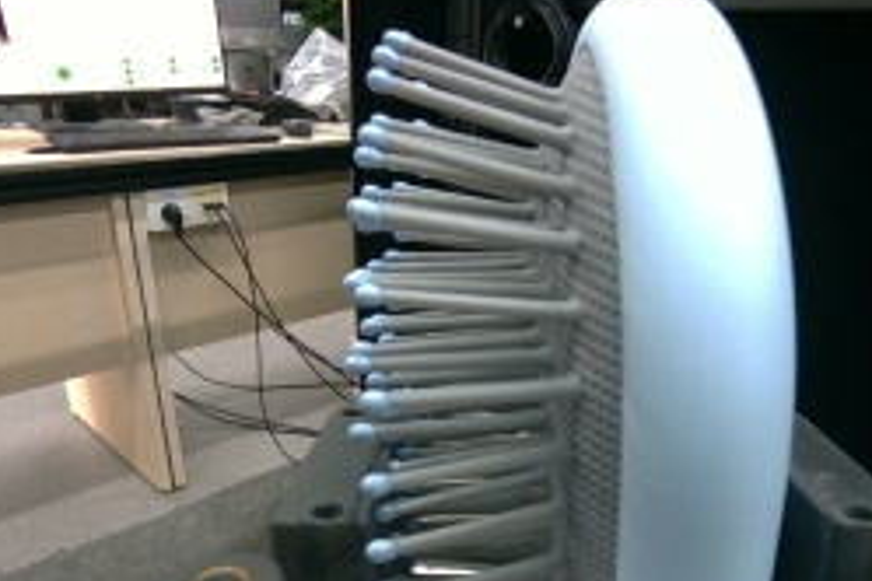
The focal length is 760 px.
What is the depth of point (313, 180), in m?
1.76
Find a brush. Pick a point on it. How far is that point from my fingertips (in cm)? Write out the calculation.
Where the fingertips would meet: pixel (561, 450), depth ≈ 11.4 cm
Brush: pixel (572, 355), depth ≈ 8.1 cm
Ahead = object depth − fingertip depth = 8.1 − 11.4 = -3.3 cm
Right of the fingertips ≈ -0.2 cm
Down from the fingertips ≈ -1.2 cm
Total distance = √(ahead² + right² + down²) = √((-3.3)² + (-0.2)² + (-1.2)²) = 3.5 cm
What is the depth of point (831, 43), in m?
1.02
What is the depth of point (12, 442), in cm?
192.9
